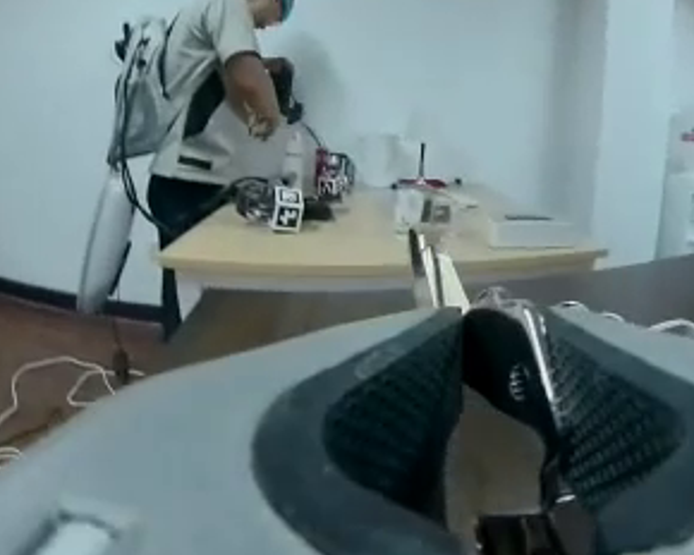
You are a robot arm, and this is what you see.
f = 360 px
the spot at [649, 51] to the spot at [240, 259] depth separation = 1.2 ft
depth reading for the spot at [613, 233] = 5.1 ft
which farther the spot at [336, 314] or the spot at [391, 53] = the spot at [391, 53]
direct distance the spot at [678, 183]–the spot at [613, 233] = 2.0 ft
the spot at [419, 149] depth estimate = 4.7 ft
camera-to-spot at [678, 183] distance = 4.8 ft
